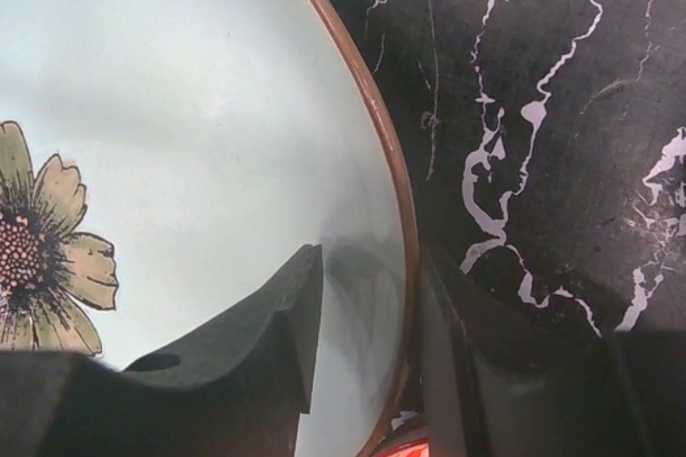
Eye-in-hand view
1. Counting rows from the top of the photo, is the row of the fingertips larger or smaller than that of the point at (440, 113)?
Larger
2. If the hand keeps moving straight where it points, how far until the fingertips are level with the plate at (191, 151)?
39 mm
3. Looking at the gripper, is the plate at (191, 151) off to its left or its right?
Left
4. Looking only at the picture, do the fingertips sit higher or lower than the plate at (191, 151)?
Lower
